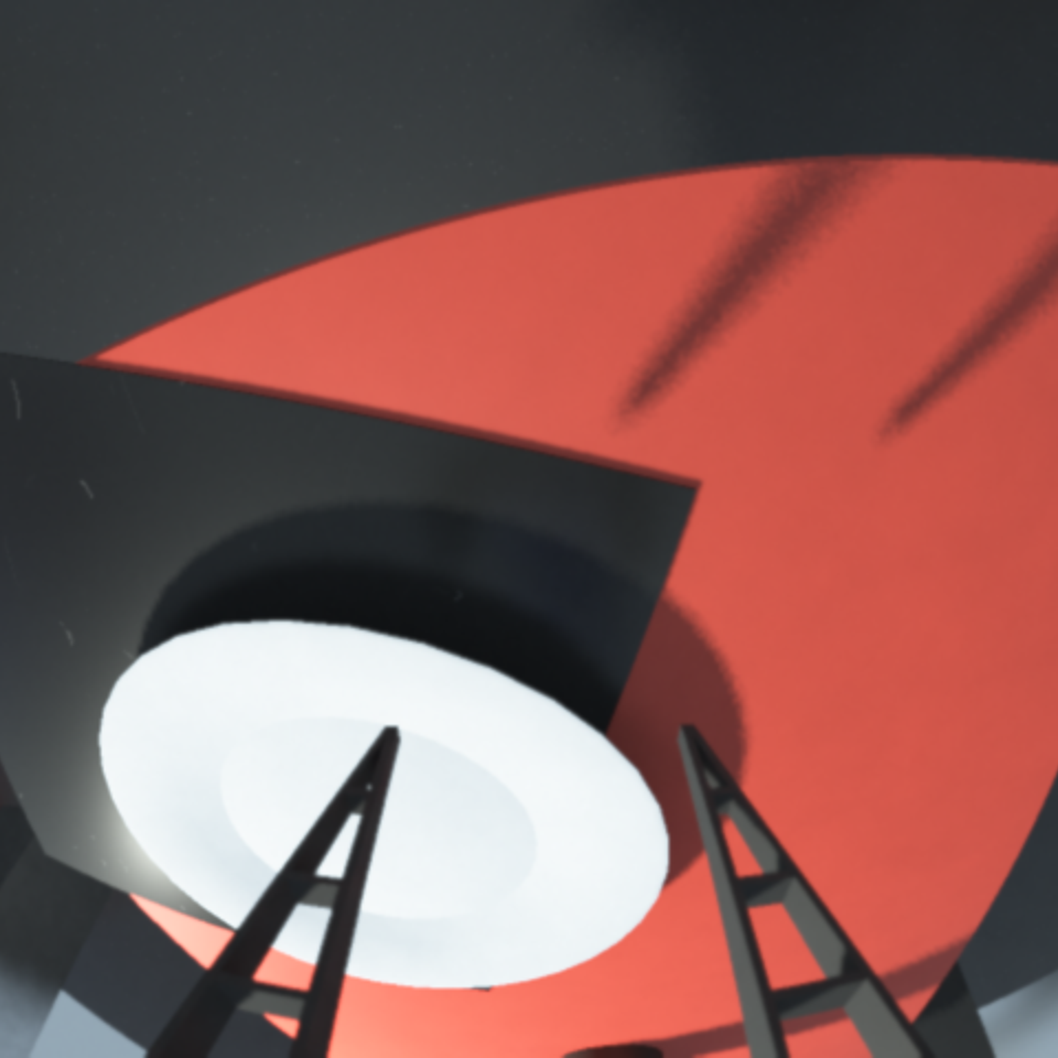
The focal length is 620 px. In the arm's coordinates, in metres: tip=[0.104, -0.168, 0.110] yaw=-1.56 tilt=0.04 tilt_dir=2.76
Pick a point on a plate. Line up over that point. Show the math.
Plate: pixel (466, 821)
Spot straight below the gripper: (541, 634)
Error right in the image ≈ -0.032 m
Error up in the image ≈ -0.094 m
Image right, in the arm's axes = (cos(yaw), sin(yaw)) = (cos(-1.56), sin(-1.56)) = (0.011, -1.000)
Image up, in the arm's axes = (-sin(yaw), cos(yaw)) = (1.000, 0.011)
Move = error right * image right + error up * image up = -0.032 * (0.011, -1.000) + (-0.094) * (1.000, 0.011) = (-0.094, 0.031) m
Goal = tip + move = (0.104, -0.168) + (-0.094, 0.031) = (0.010, -0.137) m
Length of the move = sqrt((-0.094)^2 + 0.031^2) = 0.099 m
Lined up already (within 0.02 m)? 0.099 >= 0.02, so no
